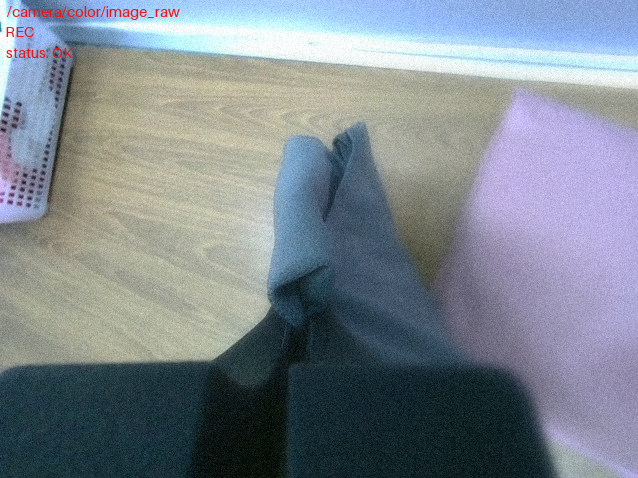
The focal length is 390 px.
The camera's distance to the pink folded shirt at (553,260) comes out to 25.8 cm.
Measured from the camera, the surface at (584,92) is 31.6 cm away.
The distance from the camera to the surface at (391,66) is 39.0 cm.
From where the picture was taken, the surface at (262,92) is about 45.4 cm away.
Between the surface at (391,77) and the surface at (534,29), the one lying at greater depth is the surface at (391,77).
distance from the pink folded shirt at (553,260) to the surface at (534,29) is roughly 19.6 cm
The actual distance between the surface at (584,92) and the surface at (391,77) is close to 16.7 cm.
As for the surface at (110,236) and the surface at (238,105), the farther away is the surface at (110,236).
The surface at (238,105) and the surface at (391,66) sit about 18.6 cm from each other.
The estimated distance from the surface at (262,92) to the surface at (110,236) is 29.4 cm.
